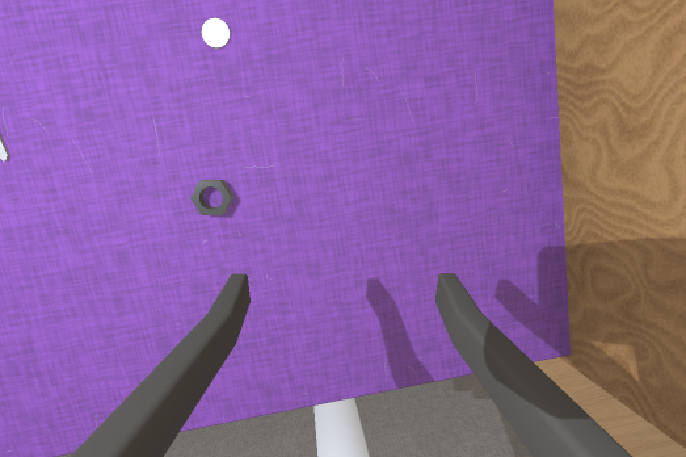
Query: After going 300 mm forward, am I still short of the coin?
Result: No
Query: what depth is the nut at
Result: About 293 mm
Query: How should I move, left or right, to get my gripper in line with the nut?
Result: Left
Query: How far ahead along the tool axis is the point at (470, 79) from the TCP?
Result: About 195 mm
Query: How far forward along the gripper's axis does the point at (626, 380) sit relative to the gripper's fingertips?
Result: About 89 mm
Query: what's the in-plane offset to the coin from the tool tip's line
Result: Left 88 mm and up 97 mm
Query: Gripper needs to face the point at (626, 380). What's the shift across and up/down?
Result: Right 213 mm and down 135 mm
